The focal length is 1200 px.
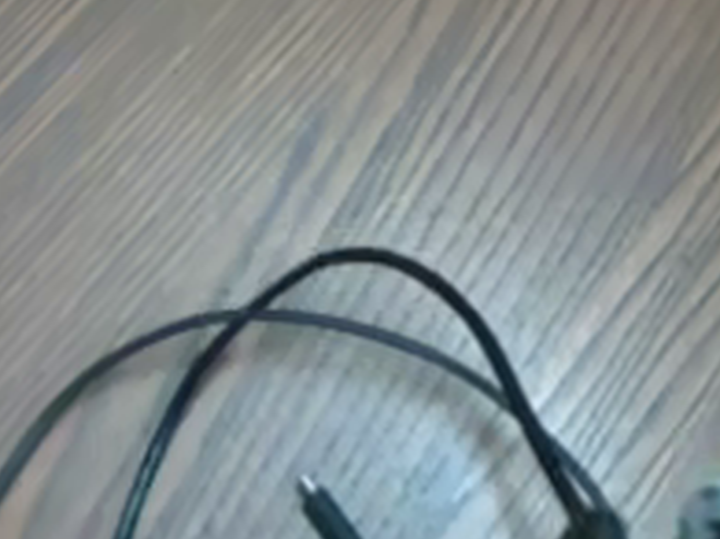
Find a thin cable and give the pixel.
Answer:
[245, 315]

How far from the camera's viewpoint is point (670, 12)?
1.487ft

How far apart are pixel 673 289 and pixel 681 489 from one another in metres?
0.070

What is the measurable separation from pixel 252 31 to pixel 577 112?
12.5 cm

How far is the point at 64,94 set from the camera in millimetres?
465

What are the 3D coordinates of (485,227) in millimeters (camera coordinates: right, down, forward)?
(45, -15, 435)

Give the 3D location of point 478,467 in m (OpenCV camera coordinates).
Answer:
(0.041, 0.066, 0.412)

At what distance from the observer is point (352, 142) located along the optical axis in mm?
450

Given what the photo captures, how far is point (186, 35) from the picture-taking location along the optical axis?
0.468 m

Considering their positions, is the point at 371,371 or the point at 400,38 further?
the point at 400,38

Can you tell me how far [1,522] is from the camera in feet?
1.390

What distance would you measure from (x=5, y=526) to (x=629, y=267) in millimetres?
216

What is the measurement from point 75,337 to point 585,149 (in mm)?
184

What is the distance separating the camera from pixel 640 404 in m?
0.412

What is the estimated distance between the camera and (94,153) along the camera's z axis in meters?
0.458

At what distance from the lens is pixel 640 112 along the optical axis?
0.442 metres
